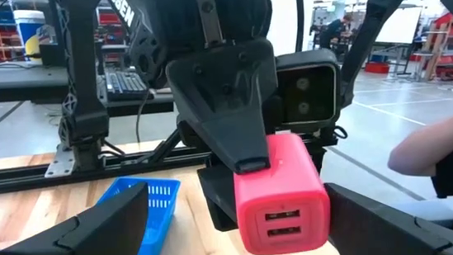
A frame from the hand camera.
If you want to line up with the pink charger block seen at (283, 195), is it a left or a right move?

Right!

